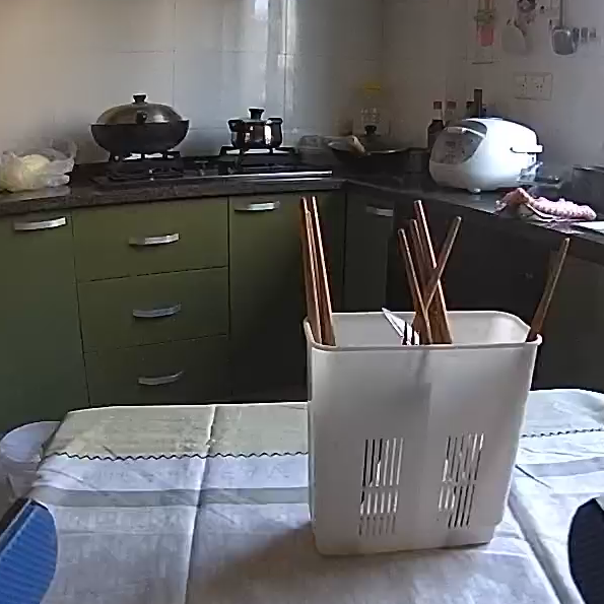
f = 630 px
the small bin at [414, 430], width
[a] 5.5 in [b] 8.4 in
a
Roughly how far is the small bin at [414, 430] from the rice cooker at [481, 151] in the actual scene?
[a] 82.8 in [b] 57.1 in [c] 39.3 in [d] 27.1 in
b
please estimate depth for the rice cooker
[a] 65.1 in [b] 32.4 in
a
